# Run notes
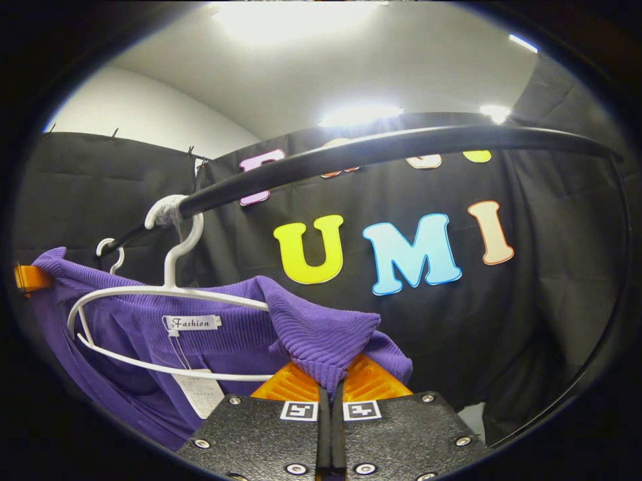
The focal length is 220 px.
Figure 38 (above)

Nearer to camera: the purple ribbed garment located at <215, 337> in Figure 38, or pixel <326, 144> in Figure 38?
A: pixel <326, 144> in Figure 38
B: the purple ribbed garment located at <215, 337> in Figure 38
B
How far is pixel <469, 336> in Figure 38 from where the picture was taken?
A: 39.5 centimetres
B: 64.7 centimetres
B
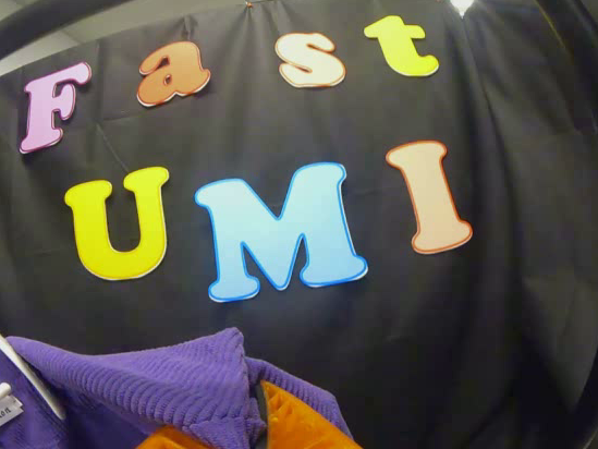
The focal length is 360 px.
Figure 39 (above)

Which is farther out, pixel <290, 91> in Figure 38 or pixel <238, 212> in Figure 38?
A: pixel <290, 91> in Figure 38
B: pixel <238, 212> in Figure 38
A
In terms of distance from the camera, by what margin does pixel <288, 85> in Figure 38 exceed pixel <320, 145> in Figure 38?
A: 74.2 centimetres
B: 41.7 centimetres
A
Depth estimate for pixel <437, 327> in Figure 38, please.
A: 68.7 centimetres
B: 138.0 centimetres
A
